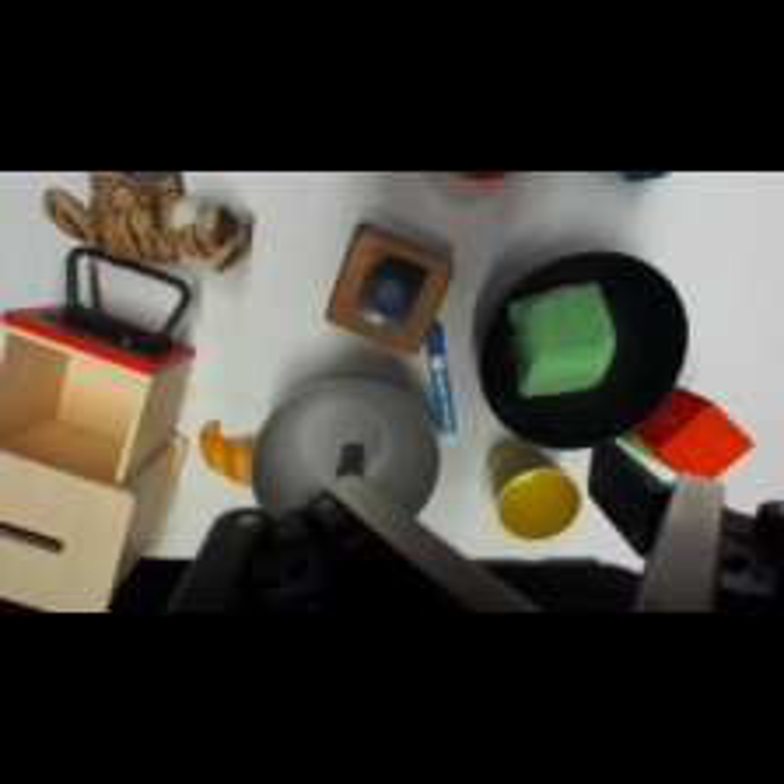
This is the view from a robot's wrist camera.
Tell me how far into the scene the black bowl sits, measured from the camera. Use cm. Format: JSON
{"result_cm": 37.2}
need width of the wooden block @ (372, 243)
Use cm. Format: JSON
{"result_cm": 8.4}
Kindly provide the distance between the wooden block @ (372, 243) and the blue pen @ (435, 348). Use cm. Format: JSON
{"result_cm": 11.4}
